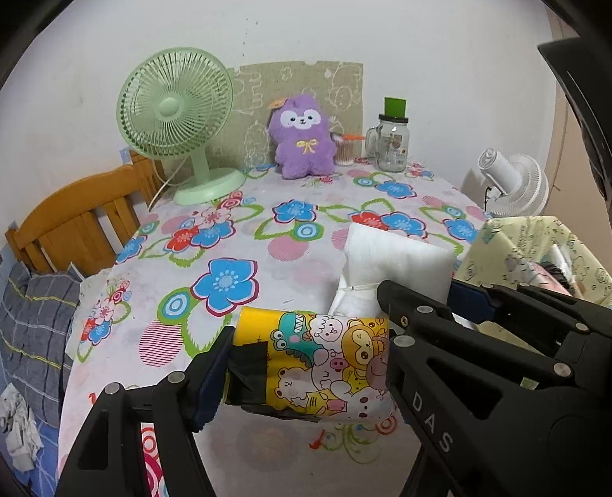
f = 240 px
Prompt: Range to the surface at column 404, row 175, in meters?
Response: about 0.519 meters

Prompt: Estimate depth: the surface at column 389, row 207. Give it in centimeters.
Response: about 39.1 centimeters

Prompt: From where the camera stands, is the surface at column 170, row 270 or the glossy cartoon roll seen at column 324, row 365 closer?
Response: the glossy cartoon roll seen at column 324, row 365

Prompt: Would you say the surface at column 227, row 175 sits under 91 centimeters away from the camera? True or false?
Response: true

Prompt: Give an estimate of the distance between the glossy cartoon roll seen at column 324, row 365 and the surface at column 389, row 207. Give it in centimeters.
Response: about 34.9 centimeters

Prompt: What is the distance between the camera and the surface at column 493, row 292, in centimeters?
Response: about 9.7 centimeters

